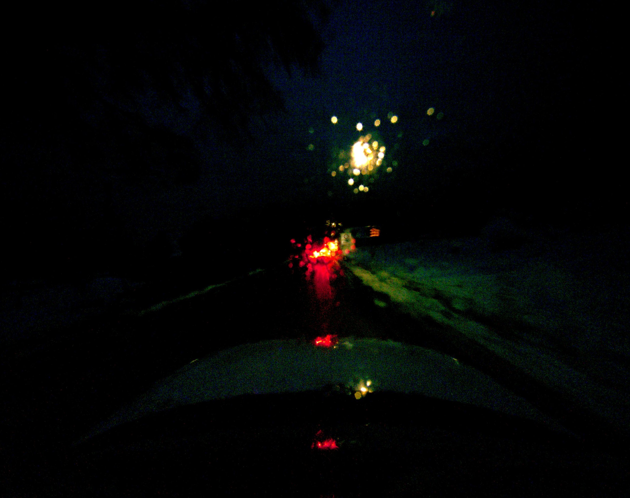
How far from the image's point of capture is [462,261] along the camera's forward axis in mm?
17692

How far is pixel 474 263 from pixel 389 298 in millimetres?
12047

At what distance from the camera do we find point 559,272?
10071 millimetres

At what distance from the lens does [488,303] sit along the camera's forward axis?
23.3ft

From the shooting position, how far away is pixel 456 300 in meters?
7.14

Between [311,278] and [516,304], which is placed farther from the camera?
[311,278]

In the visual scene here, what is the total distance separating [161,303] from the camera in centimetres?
911

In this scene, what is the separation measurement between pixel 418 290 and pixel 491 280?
483 centimetres

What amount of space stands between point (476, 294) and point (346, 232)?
69.3ft

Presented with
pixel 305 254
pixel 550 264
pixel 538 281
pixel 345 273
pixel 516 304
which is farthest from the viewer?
pixel 345 273

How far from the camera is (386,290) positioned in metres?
8.24

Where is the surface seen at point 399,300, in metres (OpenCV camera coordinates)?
(2.33, 1.49, 6.80)

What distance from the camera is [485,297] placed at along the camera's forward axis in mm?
7679

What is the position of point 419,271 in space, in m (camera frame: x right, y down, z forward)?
(6.55, 1.51, 15.41)

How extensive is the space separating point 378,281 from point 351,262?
13.2 m

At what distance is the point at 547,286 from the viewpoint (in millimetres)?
8317

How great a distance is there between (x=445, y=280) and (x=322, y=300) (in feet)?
24.2

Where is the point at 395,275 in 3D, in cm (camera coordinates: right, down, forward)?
(436, 160, 1357)

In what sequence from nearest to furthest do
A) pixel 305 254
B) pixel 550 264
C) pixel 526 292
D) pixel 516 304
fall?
1. pixel 516 304
2. pixel 526 292
3. pixel 550 264
4. pixel 305 254

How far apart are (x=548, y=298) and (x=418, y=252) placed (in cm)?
2583

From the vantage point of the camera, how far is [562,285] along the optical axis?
8138mm

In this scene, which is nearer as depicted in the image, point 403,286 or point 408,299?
point 408,299
